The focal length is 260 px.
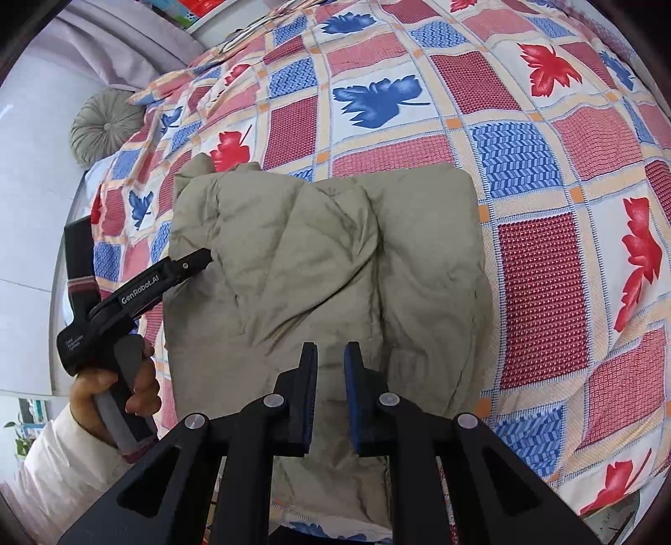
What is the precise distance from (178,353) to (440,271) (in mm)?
222

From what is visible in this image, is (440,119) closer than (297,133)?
Yes

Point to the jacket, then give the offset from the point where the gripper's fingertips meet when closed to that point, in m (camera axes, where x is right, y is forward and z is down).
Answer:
[318,260], offset (-0.008, 0.037, -0.053)

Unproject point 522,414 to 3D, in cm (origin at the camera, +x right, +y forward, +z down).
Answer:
(16.2, 15.0, 10.7)

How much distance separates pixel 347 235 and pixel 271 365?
0.327ft

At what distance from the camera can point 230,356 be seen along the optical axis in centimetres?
17.9

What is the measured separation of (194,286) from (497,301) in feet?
0.87

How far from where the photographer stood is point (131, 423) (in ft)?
0.47

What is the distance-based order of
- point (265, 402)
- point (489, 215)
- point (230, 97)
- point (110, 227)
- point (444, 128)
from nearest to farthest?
point (265, 402), point (489, 215), point (444, 128), point (230, 97), point (110, 227)

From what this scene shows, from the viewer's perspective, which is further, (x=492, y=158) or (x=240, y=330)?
(x=492, y=158)

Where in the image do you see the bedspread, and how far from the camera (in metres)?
[545, 260], 0.172 metres

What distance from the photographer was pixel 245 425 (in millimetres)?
65

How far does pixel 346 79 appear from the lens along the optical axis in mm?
323

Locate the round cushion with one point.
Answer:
[105,125]

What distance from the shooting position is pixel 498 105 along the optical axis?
0.21 meters

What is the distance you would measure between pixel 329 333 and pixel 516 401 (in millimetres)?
172

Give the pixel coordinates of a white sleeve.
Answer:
[45,473]

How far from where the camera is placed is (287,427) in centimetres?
7.0

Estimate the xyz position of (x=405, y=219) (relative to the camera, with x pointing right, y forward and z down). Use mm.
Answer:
(49, 156, -43)

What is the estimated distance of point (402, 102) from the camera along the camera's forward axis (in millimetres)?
271

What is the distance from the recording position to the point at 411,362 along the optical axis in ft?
0.46
